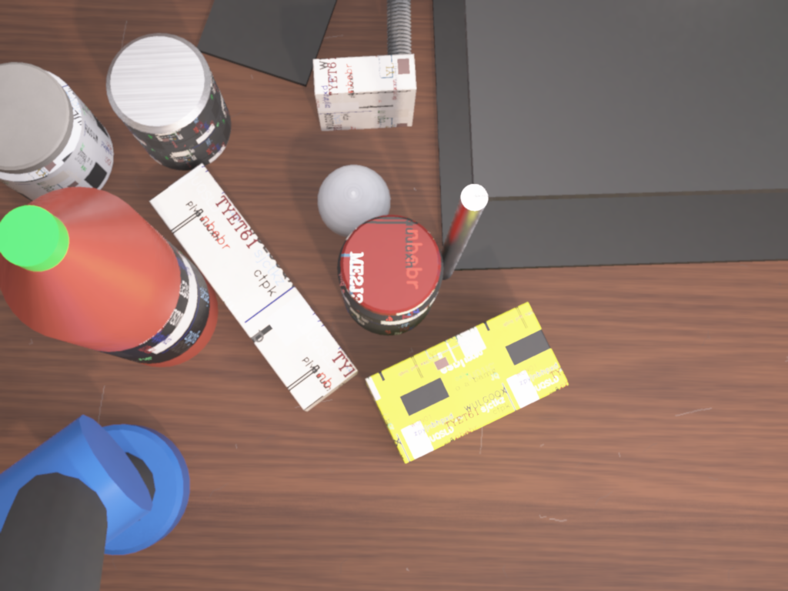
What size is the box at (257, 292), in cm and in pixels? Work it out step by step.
Physical size ~ 20.2 cm
Edges: (175, 182), (332, 392)
Apparent size = sqrt((332 - 175)**2 + (392 - 182)**2) = 262 px
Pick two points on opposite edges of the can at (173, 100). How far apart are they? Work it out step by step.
Physical size ~ 7.0 cm
Edges: (126, 124), (214, 80)
Apparent size = sqrt((214 - 126)**2 + (124 - 80)**2) = 98 px
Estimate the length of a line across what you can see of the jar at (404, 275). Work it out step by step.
Physical size ~ 7.0 cm
Edges: (338, 275), (442, 275)
Apparent size = 442 - 338 = 104 px
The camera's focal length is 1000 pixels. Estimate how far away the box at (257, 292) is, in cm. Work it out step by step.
Distance = focal length * physical size / apparent size = 1000 * 20.2 / 262 = 77.1 cm
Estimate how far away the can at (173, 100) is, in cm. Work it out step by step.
Distance = focal length * physical size / apparent size = 1000 * 7.0 / 98 = 71.4 cm
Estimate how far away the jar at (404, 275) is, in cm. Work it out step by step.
Distance = focal length * physical size / apparent size = 1000 * 7.0 / 104 = 67.3 cm
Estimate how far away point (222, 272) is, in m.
0.764
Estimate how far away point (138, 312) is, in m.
0.568
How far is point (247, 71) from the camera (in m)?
0.823
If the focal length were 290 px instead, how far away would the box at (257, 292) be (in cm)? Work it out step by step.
Distance = focal length * physical size / apparent size = 290 * 20.2 / 262 = 22.4 cm
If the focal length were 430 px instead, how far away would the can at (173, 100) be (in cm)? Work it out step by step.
Distance = focal length * physical size / apparent size = 430 * 7.0 / 98 = 30.7 cm
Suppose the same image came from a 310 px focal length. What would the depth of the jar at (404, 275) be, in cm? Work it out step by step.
Distance = focal length * physical size / apparent size = 310 * 7.0 / 104 = 20.9 cm
